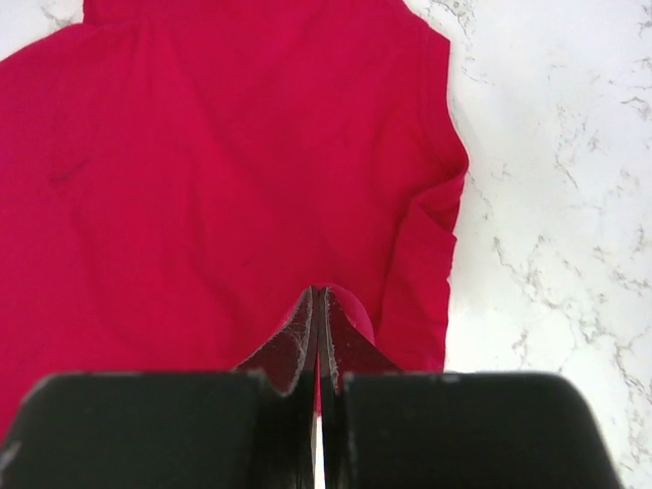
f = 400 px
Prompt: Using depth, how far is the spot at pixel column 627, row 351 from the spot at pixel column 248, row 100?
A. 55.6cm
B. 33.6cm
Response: B.

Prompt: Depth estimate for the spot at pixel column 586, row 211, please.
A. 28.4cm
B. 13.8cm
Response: A.

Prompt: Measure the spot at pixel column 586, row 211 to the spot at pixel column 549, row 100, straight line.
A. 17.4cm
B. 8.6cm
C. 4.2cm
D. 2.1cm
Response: B.

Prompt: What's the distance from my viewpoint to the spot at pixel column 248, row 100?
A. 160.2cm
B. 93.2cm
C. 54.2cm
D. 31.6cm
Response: D.

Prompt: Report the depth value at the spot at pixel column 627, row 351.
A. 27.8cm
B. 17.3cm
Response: A.

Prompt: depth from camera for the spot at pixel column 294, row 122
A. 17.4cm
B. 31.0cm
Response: B.

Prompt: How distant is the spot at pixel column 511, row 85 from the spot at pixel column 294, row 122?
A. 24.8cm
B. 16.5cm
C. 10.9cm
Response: B.

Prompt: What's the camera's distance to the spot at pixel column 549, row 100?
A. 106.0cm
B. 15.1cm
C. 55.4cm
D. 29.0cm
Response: D.

